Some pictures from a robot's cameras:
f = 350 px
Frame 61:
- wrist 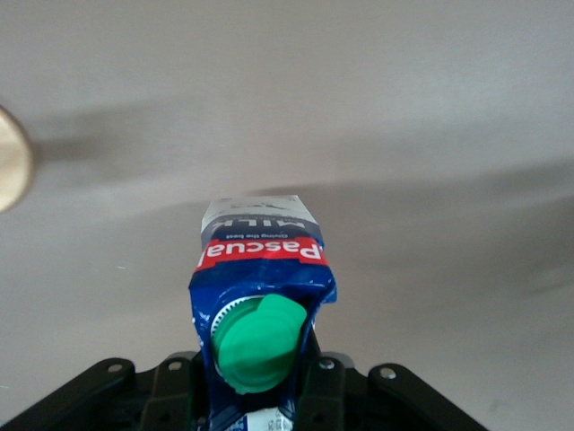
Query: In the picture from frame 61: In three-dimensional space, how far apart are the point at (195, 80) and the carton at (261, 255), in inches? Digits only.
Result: 10.9
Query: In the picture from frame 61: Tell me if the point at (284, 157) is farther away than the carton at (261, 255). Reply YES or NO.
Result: YES
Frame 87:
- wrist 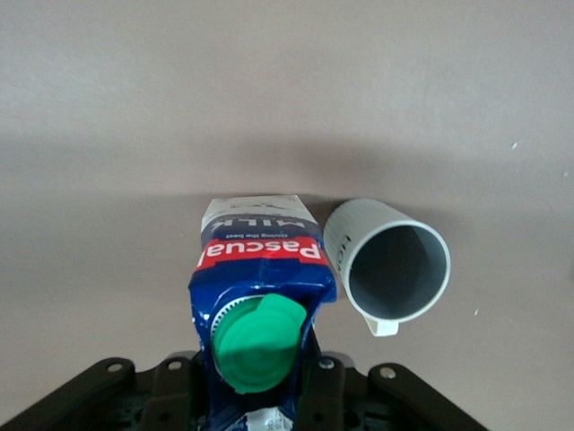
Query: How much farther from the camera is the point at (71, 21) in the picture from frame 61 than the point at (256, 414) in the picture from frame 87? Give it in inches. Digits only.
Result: 8.2
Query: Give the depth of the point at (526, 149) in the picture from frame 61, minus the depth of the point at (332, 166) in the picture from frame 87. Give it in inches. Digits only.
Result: 2.4
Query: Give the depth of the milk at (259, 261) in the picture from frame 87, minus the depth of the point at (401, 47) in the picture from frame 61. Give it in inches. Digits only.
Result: -8.8
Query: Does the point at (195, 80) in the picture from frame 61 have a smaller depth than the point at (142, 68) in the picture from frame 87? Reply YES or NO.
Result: NO
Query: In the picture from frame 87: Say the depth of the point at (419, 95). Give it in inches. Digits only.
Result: 12.5
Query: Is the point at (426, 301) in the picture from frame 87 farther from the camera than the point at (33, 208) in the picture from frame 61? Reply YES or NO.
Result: NO
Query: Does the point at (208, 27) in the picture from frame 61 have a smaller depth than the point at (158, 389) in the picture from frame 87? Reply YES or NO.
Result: NO
